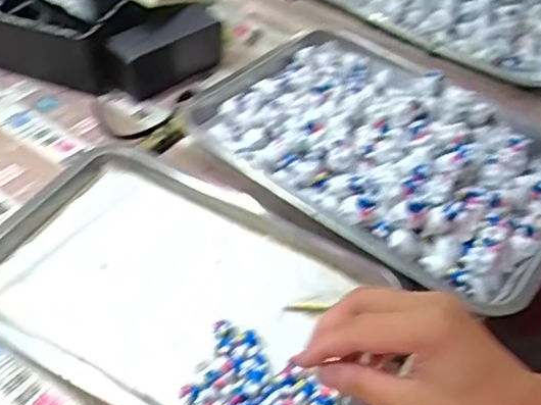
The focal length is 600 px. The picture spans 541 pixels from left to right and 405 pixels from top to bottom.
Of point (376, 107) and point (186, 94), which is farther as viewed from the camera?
point (186, 94)

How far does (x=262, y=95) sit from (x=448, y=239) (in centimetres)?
24.2

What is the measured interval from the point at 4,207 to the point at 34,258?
77 mm

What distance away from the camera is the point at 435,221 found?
473 mm

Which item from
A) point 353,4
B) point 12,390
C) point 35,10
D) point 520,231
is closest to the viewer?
point 12,390

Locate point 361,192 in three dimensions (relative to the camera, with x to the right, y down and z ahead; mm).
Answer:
(75, -8, 505)

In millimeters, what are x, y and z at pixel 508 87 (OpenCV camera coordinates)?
(242, -116, 631)

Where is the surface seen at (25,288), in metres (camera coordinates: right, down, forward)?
(-0.187, 0.065, 0.450)

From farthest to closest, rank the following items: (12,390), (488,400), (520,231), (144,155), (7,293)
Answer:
(144,155)
(520,231)
(7,293)
(12,390)
(488,400)

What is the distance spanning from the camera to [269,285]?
1.592 feet

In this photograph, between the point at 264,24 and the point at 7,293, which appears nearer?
the point at 7,293

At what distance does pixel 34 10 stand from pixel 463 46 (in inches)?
17.88

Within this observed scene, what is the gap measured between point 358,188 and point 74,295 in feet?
0.802

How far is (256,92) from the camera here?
617 millimetres

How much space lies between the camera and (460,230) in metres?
0.484

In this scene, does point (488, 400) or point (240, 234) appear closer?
point (488, 400)

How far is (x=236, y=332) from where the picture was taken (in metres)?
0.437

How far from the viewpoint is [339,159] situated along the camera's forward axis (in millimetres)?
514

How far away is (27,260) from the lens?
466mm

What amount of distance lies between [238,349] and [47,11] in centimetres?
41.8

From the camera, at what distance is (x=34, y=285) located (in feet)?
1.488

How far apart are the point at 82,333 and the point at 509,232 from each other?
0.341 metres

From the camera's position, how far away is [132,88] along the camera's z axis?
63.0 cm
